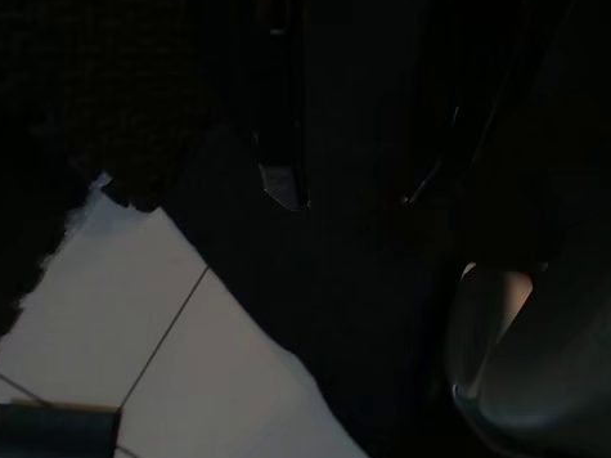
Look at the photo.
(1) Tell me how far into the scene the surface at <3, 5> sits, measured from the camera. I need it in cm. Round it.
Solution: Roughly 42 cm
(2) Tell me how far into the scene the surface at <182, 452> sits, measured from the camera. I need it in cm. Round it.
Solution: Roughly 54 cm
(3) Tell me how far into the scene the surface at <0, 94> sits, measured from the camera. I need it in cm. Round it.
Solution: Roughly 45 cm
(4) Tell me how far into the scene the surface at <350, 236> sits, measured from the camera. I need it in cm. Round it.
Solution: Roughly 60 cm
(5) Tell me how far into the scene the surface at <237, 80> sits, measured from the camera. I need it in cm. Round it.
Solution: Roughly 7 cm
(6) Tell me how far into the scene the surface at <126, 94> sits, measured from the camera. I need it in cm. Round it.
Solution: Roughly 54 cm
